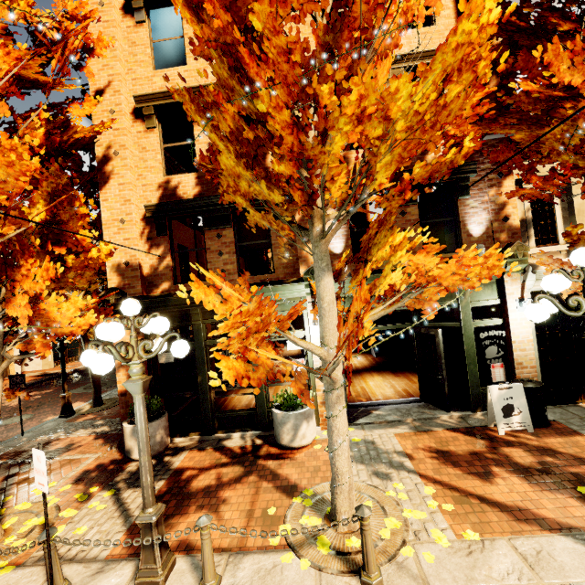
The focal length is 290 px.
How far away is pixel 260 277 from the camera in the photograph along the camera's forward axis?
7871 millimetres

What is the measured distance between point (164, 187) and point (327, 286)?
623cm

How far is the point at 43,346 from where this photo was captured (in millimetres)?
5047

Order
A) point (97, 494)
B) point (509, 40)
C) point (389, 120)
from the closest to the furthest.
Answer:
point (389, 120)
point (509, 40)
point (97, 494)

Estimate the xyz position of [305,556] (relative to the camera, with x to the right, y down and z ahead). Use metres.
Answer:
(0.18, 3.54, 3.93)

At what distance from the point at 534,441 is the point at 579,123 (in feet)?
19.3

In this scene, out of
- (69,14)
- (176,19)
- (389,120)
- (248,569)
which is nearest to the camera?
(389,120)

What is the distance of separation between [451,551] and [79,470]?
25.5 ft

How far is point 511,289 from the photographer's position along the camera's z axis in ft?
24.1

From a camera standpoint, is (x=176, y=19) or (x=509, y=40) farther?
(x=176, y=19)

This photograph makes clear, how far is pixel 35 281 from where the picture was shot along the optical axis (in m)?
4.39

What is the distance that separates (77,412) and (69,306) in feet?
28.5

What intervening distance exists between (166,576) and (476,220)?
364 inches

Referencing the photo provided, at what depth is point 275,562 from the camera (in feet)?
12.8

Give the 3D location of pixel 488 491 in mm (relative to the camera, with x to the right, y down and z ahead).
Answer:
(3223, 3268, 4809)

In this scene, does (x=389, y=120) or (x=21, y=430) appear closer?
(x=389, y=120)

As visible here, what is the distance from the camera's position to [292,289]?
7531 mm

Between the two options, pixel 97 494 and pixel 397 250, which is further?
pixel 97 494

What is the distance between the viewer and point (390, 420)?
24.9ft

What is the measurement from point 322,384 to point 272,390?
13.7 feet

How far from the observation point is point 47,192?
5.29 metres

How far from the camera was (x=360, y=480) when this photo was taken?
17.7 ft

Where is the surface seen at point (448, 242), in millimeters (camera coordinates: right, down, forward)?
(11797, -3771, 22141)
